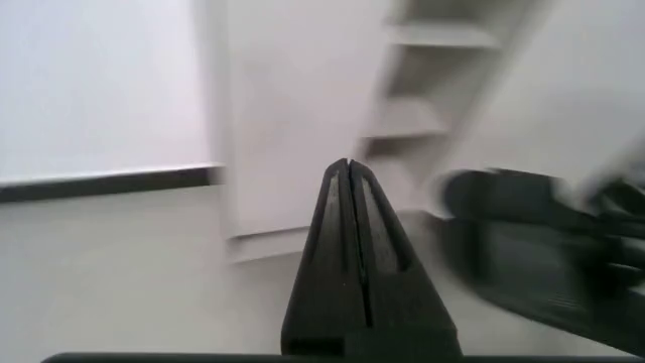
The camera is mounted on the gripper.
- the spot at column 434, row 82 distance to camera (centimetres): 48.3
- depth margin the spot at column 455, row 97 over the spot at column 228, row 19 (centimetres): 20.4
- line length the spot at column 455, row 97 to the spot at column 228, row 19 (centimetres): 36.2
